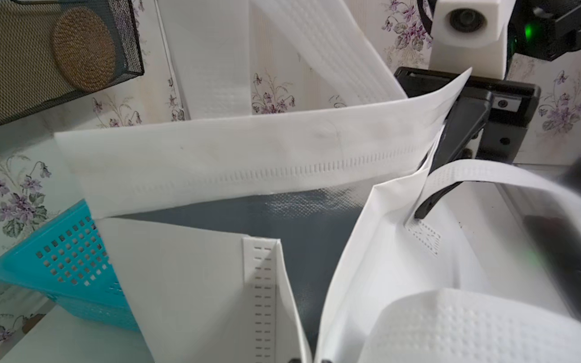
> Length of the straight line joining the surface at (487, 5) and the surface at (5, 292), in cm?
Roughly 60.4 cm in a straight line.
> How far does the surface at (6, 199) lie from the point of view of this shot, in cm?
About 44.3 cm.
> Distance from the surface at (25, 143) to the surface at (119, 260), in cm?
Around 47.8 cm.
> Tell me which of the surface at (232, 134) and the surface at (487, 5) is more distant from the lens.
the surface at (487, 5)
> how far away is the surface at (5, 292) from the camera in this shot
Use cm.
Roughly 43.4 cm.
